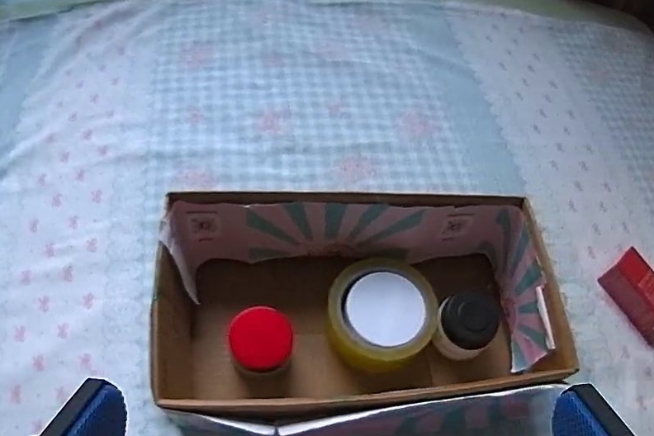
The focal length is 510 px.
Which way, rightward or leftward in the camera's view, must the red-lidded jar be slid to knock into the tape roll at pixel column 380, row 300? rightward
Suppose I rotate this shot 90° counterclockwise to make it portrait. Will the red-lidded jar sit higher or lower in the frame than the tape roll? lower
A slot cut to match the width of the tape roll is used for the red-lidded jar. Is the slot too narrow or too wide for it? too wide
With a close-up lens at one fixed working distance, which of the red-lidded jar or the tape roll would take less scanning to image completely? the red-lidded jar
